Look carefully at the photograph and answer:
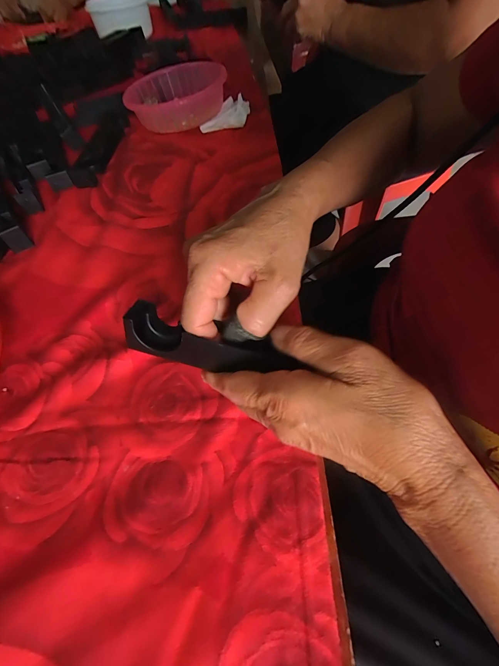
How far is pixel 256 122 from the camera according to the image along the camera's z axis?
49.8cm

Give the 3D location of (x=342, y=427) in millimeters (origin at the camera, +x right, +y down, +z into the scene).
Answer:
(48, 49, 159)

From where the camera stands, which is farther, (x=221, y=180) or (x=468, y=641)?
(x=221, y=180)

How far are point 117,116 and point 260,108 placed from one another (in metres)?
0.246

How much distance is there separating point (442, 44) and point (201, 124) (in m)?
0.355

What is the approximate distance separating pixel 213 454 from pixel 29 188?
16.57 inches

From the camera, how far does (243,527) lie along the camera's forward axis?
0.653 feet

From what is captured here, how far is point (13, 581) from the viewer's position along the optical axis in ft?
0.619

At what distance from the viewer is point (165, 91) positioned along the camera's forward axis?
55.7cm

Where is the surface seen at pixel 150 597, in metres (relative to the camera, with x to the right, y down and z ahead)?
(-0.058, 0.155, 0.181)

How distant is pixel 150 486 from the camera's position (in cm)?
21.6

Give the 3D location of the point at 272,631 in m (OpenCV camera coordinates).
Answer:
(0.013, 0.163, 0.169)

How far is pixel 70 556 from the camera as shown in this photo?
0.638ft

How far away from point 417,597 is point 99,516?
0.219 metres

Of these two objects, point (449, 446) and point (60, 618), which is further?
point (60, 618)

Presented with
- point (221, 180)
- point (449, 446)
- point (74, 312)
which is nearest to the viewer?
point (449, 446)

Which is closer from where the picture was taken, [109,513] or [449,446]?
[449,446]

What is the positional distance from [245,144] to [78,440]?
1.456ft

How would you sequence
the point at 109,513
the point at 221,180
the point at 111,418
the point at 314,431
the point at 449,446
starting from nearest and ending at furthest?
the point at 449,446 → the point at 314,431 → the point at 109,513 → the point at 111,418 → the point at 221,180

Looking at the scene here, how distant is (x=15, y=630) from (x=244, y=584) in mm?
132

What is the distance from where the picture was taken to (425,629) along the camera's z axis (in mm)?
197

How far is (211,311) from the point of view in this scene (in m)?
0.204

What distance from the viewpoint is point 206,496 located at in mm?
211
